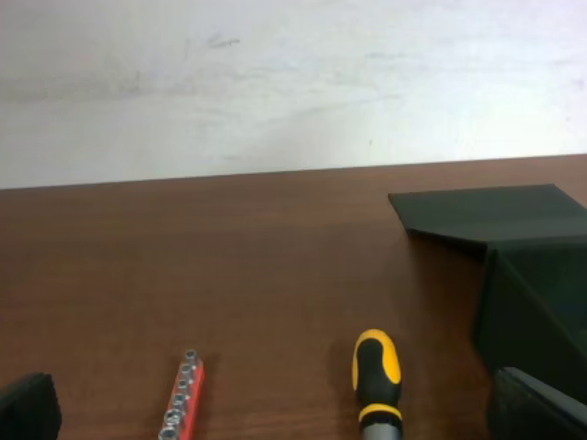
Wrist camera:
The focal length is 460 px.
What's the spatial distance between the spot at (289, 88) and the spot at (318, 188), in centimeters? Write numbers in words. thirteen centimetres
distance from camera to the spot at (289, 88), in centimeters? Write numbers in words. fifty-seven centimetres
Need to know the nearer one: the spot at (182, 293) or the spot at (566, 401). the spot at (566, 401)
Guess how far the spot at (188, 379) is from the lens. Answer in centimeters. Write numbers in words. twenty-nine centimetres
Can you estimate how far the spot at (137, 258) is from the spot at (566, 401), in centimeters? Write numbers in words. forty-two centimetres
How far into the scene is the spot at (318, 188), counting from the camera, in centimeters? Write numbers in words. fifty-eight centimetres
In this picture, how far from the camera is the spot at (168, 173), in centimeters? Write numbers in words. sixty-one centimetres
